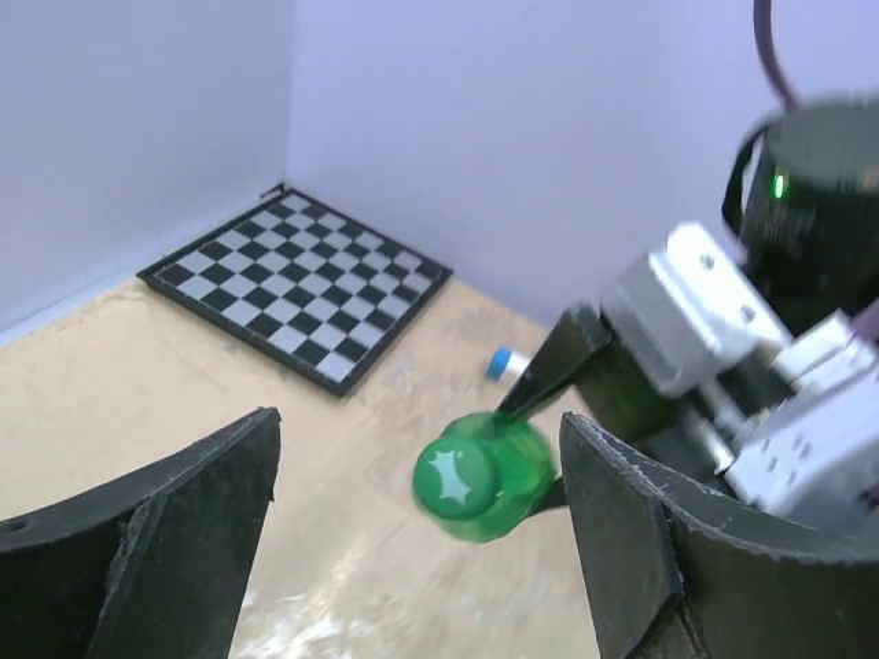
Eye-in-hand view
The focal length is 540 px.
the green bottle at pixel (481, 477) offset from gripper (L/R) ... 2 centimetres right.
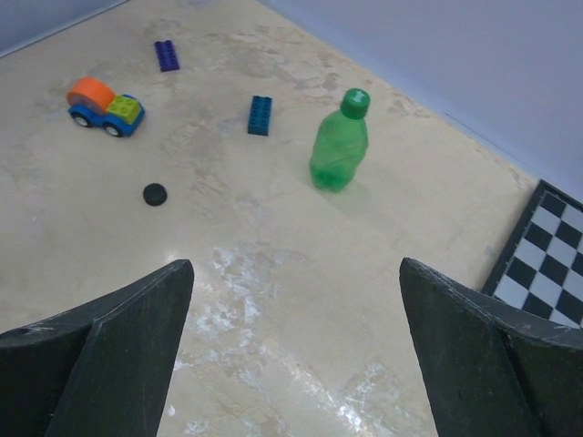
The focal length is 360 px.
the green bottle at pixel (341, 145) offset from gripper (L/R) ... 5 centimetres right.
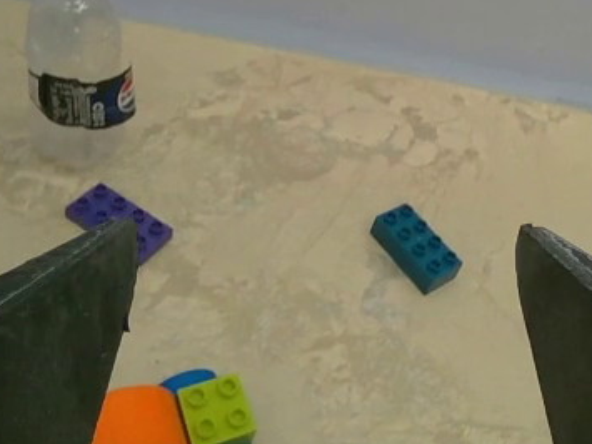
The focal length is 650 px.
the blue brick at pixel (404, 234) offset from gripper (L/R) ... 4 centimetres right.
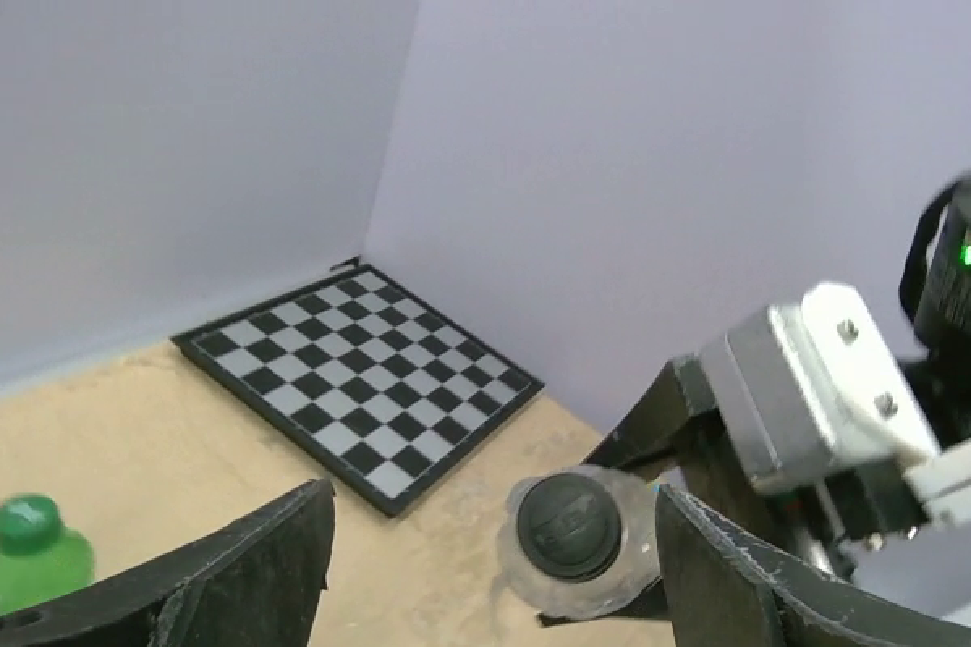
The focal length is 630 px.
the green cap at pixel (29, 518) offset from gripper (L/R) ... 26 centimetres left.
